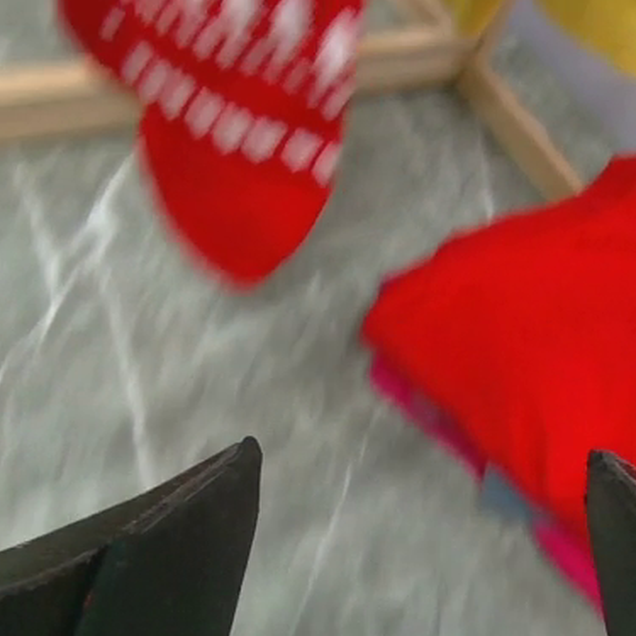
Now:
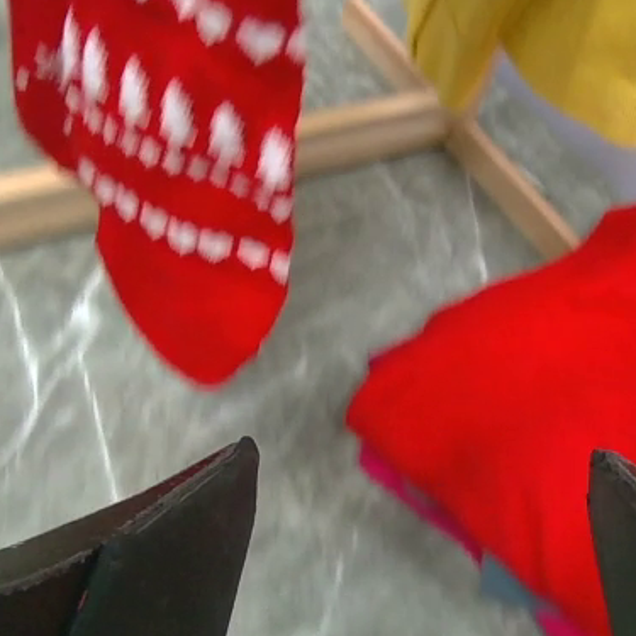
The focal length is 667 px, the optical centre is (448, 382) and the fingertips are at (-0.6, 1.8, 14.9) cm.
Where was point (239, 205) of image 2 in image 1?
[289, 101]
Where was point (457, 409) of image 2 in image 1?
[466, 329]
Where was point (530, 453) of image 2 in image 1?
[534, 376]
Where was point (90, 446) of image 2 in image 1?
[107, 347]
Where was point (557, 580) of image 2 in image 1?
[555, 494]
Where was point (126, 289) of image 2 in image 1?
[166, 184]
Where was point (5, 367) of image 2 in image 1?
[23, 265]
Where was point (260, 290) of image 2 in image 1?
[300, 192]
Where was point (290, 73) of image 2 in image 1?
out of view
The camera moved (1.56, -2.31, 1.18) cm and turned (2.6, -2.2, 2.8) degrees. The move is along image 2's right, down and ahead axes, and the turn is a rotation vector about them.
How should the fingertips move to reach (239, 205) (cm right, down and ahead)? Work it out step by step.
In image 1: (289, 101)
Lens distortion: small
Corrected for the turn = (289, 101) rotated by (-2.6, 2.2, -2.8) degrees = (306, 145)
Shift in x = 306 - 239 = 67 px
Pixels from centre = 306 - 448 = -142 px
Depth = (focal length * move right - pixels from centre * move ahead) / shift = (667 * 1.56 - (-142) * 1.18) / 67 = (1040.52 - (-167.56)) / 67 = 1208.08 / 67 = 18.0 cm
Right of the camera = (x - centre x) * depth / focal length = (239 - 448) * 18.0 / 667 = -5.6 cm
Down from the camera = (y - centre y) * depth / focal length = (205 - 382) * 18.0 / 667 = -4.8 cm
Offset = (right, down, depth) - fingertips = (-5.6, -4.8, 18.0) - (-0.6, 1.8, 14.9) = (-5.0, -6.6, 3.1) cm
Between the fingers? no
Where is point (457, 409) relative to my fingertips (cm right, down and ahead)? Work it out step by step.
In image 1: (466, 329)
Lens distortion: small
Corrected for the turn = (466, 329) rotated by (-2.6, 2.2, -2.8) degrees = (490, 358)
Shift in y = 358 - 409 = -51 px
Pixels from centre = 358 - 382 = -24 px
Depth = (focal length * move down - pixels from centre * move ahead) / shift = (667 * (-2.31) - (-24) * 1.18) / (-51) = (-1540.77 - (-28.32)) / (-51) = -1512.45 / (-51) = 29.7 cm
Right of the camera = (x - centre x) * depth / focal length = (457 - 448) * 29.7 / 667 = 0.4 cm
Down from the camera = (y - centre y) * depth / focal length = (409 - 382) * 29.7 / 667 = 1.2 cm
Offset = (right, down, depth) - fingertips = (0.4, 1.2, 29.7) - (-0.6, 1.8, 14.9) = (1.0, -0.6, 14.8) cm
Between the fingers? no
